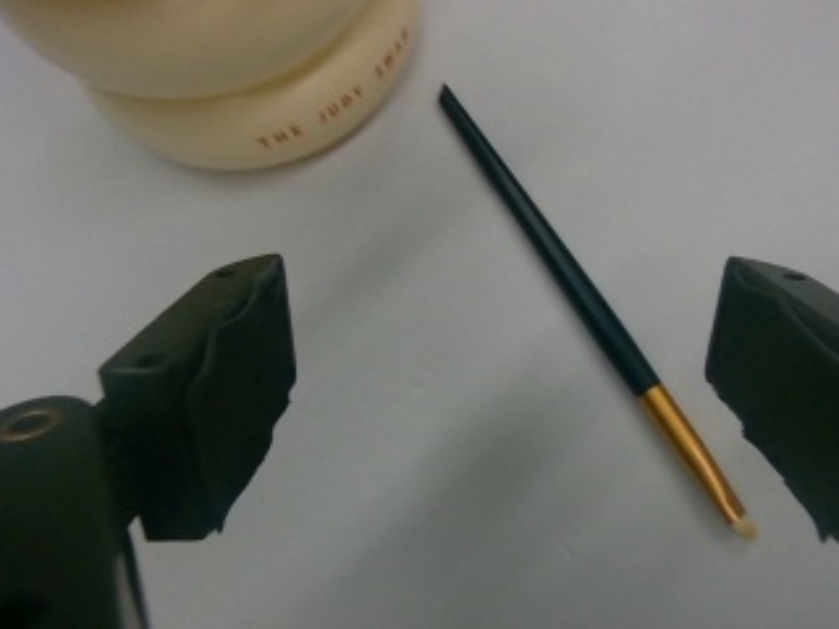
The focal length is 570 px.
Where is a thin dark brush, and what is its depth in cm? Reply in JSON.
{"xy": [562, 255], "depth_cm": 15.8}
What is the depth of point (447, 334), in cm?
15.6
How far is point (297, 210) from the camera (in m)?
0.171
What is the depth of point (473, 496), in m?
0.143
